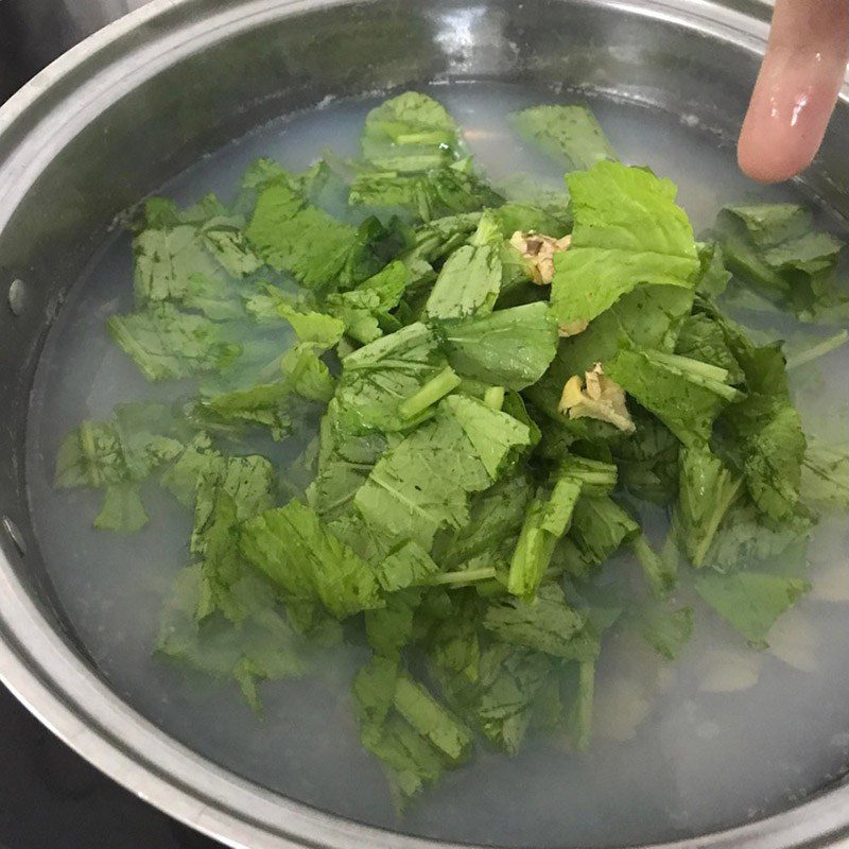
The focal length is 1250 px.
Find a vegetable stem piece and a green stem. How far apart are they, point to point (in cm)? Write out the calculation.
Vegetable stem piece: at (465, 576), depth ≈ 40.4 cm
Green stem: at (691, 366), depth ≈ 42.0 cm
Offset in the image plane ≈ 10.3 cm
Depth offset = 42.0 - 40.4 = 1.6 cm
Distance = √(offset in the image plane² + depth offset²) = √(10.3² + 1.6²) = 10.4 cm
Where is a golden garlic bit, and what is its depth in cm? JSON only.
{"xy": [596, 399], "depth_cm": 41.6}
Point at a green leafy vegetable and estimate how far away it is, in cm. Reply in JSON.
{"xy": [621, 241], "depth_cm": 42.2}
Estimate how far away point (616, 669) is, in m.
0.427
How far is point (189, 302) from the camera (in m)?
0.482
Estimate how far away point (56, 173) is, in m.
0.461
